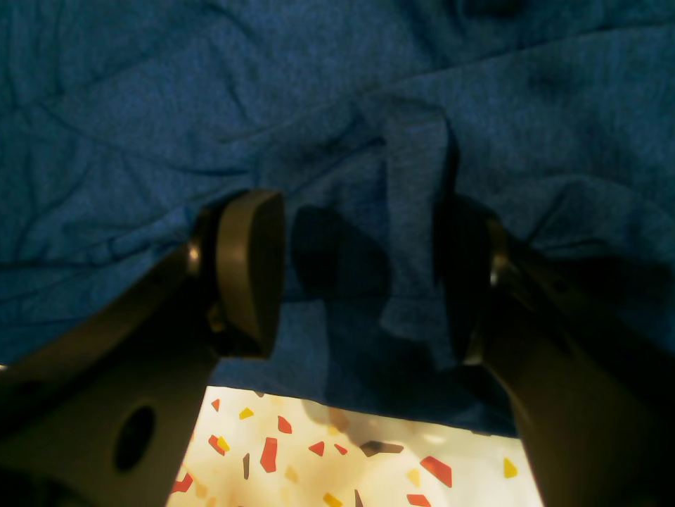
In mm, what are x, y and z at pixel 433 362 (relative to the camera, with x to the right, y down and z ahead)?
(32, 37, 128)

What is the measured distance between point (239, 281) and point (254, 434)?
14.5 centimetres

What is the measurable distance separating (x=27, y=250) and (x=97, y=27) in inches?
5.83

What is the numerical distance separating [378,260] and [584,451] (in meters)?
0.080

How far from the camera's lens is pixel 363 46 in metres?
0.139

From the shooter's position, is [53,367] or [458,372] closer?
[53,367]

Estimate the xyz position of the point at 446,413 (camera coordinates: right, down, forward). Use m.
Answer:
(0.041, 0.060, 0.142)

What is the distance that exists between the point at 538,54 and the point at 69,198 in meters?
0.245

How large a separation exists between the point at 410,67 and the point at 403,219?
5.6 centimetres

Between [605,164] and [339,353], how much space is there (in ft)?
0.352

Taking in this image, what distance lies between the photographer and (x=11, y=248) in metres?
0.262

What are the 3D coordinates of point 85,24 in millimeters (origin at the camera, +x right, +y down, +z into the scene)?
(-127, -115, 200)

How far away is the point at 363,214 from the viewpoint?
12.9 cm

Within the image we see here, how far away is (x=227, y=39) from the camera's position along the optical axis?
16.3 centimetres

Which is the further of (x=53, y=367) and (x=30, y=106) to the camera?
(x=30, y=106)

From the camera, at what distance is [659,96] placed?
10.3 centimetres

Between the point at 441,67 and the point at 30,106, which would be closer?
the point at 441,67

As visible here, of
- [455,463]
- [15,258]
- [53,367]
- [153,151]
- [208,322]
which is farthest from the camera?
[15,258]

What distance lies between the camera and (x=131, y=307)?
7.4 centimetres

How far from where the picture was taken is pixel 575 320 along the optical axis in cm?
6.5

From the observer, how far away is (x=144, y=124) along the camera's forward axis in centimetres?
19.3

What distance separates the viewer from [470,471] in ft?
0.496

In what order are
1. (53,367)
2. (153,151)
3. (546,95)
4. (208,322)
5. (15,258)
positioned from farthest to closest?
1. (15,258)
2. (153,151)
3. (546,95)
4. (208,322)
5. (53,367)
